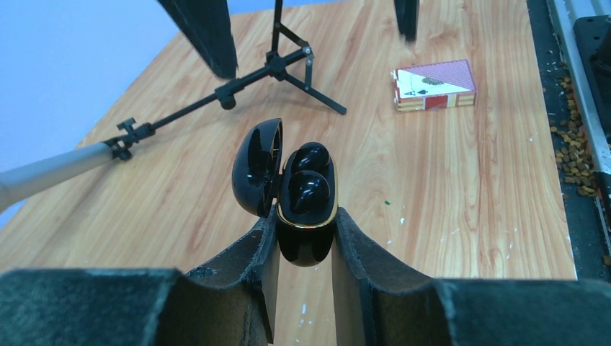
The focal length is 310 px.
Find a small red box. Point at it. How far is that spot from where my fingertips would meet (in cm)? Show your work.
Where the fingertips would meet: pixel (308, 212), depth ≈ 14.9 cm
Small red box: pixel (436, 86), depth ≈ 38.1 cm
Forward = object depth − fingertip depth = 38.1 − 14.9 = 23.2 cm
Right of the fingertips ≈ 15.5 cm
Down from the fingertips ≈ -12.8 cm
Distance = √(forward² + right² + down²) = √(23.2² + 15.5² + (-12.8)²) = 30.7 cm
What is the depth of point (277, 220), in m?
0.114
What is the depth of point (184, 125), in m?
0.501
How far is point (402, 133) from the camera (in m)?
0.376
